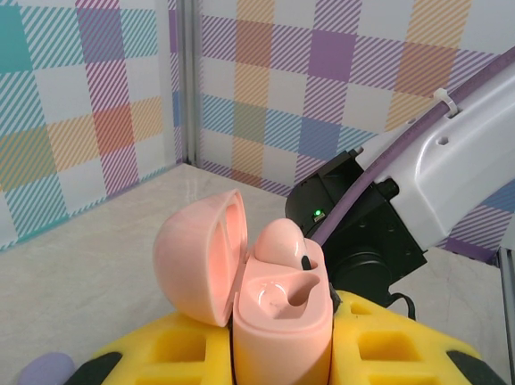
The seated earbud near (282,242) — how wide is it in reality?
around 12 mm
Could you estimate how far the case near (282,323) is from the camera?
around 66 mm
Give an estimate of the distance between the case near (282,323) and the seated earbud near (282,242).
around 22 mm
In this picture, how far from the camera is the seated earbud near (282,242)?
around 85 mm
